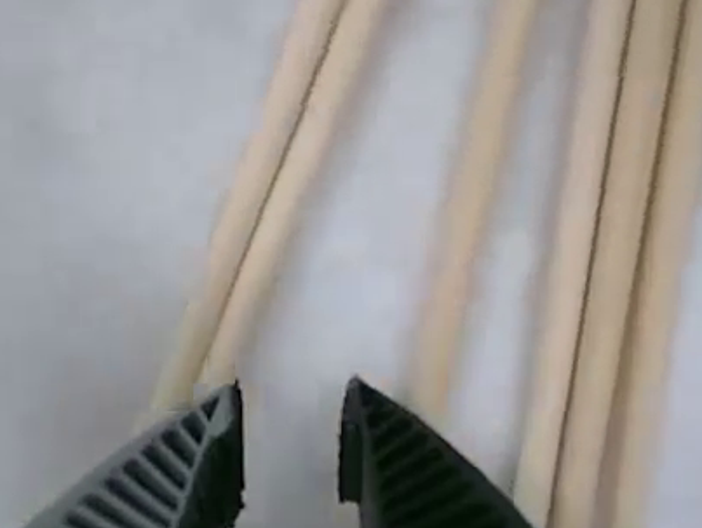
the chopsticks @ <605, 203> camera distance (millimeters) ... 113
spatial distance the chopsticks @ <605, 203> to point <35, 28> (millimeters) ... 84
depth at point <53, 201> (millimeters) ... 119
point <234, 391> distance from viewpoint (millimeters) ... 125
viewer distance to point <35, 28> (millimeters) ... 110
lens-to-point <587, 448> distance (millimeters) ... 124
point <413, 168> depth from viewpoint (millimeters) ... 114
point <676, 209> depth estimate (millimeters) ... 113
